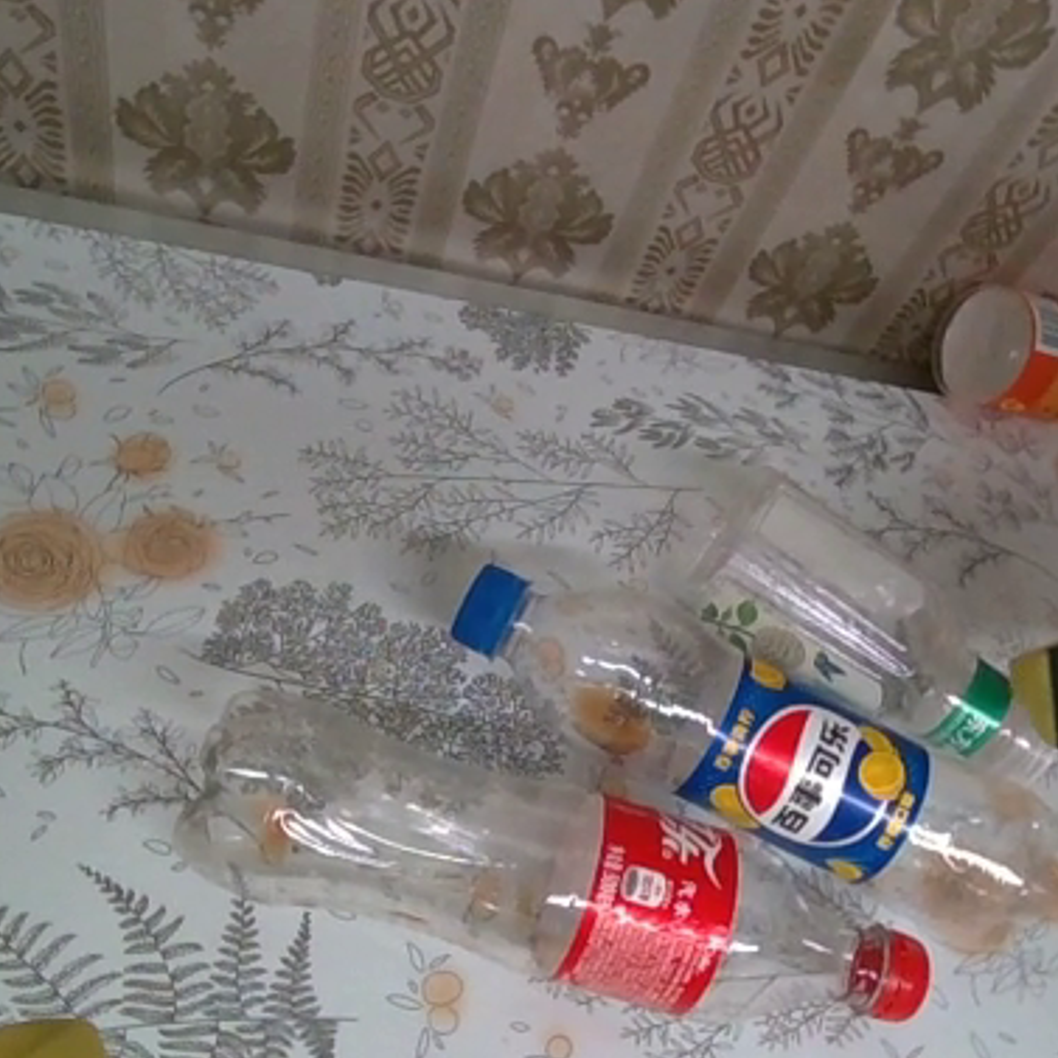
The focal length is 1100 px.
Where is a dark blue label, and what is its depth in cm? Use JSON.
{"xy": [804, 775], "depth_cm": 37.1}
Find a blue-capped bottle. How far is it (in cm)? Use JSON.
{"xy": [702, 722], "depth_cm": 37.1}
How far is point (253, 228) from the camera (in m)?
0.488
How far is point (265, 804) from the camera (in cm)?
32.8
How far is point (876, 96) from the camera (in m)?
0.456
